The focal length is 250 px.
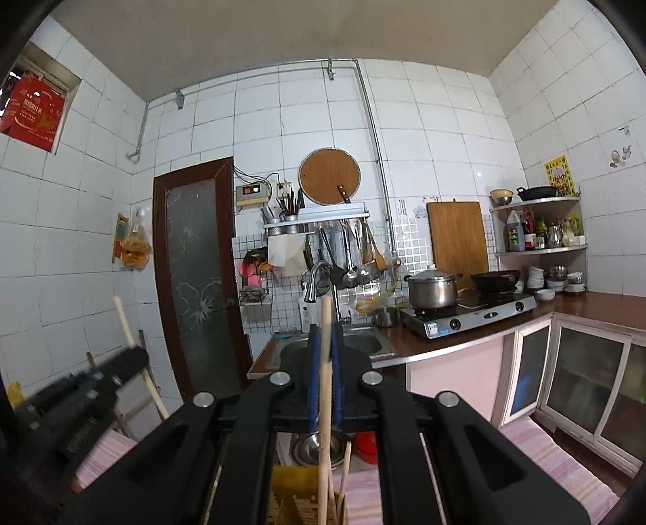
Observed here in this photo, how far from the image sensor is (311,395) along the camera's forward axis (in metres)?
0.07

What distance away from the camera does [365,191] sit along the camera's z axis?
1.45 metres

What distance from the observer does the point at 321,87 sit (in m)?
1.46

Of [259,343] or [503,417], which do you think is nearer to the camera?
[503,417]

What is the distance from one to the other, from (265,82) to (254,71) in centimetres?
18.0

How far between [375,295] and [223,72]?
1977mm

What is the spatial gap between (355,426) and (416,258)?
1.49m

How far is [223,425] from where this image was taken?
0.201 ft

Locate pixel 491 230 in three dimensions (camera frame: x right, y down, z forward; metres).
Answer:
(1.194, -0.246, 1.475)

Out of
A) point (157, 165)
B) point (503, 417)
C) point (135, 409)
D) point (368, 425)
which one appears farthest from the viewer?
point (157, 165)

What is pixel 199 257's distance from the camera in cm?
146.7

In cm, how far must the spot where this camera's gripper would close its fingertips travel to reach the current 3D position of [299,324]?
135.9

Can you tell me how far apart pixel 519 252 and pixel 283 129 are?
5.818 ft

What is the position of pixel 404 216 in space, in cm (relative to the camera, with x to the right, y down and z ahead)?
(49.5, -29.9, 145.9)

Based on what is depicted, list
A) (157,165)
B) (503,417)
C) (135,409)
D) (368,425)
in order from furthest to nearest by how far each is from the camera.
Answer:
(157,165), (135,409), (503,417), (368,425)

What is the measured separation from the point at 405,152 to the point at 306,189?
70.6 cm

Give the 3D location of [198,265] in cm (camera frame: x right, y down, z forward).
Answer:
(-81.2, 0.5, 146.8)

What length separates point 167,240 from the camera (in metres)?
1.47

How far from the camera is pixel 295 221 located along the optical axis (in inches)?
53.93

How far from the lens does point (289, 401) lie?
2.81 inches

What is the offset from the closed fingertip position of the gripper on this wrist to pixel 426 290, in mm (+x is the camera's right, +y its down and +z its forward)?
(469, 81, 941)

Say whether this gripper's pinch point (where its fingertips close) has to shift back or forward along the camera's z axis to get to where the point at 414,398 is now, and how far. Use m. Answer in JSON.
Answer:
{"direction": "back", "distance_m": 0.058}

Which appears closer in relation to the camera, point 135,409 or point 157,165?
point 135,409

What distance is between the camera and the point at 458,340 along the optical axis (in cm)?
90.1

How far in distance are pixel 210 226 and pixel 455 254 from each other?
62.07 inches

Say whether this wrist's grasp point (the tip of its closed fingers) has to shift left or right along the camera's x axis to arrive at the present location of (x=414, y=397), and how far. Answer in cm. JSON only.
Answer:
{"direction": "right", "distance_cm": 2.9}
